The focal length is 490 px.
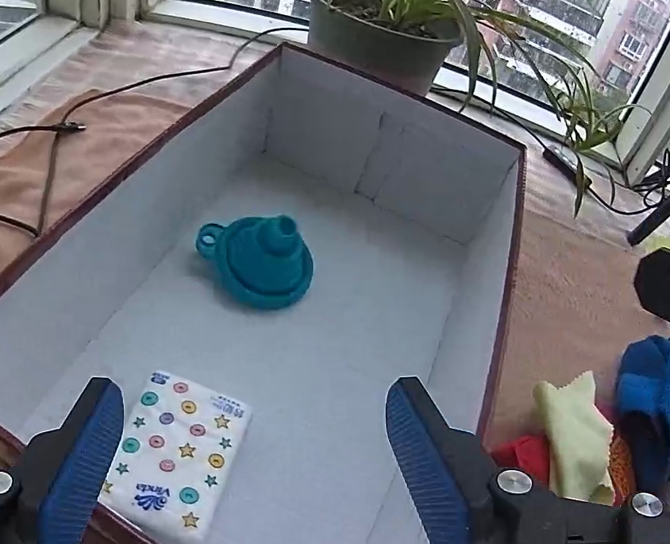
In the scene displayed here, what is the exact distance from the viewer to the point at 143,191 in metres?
0.23

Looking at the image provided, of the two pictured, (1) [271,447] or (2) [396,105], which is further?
(2) [396,105]

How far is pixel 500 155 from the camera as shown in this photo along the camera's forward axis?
322 millimetres

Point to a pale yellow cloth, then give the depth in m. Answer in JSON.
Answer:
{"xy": [575, 430], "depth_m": 0.239}

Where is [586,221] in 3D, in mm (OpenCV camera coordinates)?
(276, -51, 482)

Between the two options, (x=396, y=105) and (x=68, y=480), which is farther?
(x=396, y=105)

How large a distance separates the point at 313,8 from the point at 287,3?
0.18 m

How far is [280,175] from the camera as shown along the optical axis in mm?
381

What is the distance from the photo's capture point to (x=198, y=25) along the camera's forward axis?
523mm

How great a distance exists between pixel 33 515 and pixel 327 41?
1.366ft

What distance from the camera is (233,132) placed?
312mm

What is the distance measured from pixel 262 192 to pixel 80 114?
0.18m

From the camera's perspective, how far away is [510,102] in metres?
0.57

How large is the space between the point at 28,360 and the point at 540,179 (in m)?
0.51

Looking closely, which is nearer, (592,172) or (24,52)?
(24,52)

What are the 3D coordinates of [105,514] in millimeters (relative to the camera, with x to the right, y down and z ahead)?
(-62, 70, 115)

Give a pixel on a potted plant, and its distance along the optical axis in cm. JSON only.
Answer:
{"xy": [384, 36], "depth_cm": 36.6}

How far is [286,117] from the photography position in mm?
363

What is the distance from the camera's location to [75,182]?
0.32m

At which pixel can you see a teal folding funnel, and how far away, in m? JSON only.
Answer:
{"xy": [261, 259], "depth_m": 0.288}
